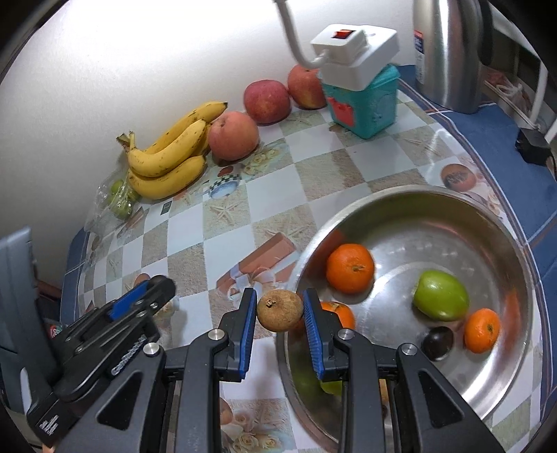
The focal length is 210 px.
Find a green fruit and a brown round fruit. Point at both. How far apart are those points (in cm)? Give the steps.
Green fruit: pixel (440, 294), depth ≈ 11.9 cm
Brown round fruit: pixel (279, 310), depth ≈ 11.0 cm
Gap in the image plane ≈ 11.8 cm
Depth gap = 11.9 - 11.0 = 0.9 cm
Distance = √(gap in the image plane² + depth gap²) = √(11.8² + 0.9²) = 11.8 cm
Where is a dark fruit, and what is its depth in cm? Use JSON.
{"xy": [438, 343], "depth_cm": 11.3}
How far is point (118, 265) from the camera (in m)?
0.315
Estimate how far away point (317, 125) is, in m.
0.269
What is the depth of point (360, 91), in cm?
16.7
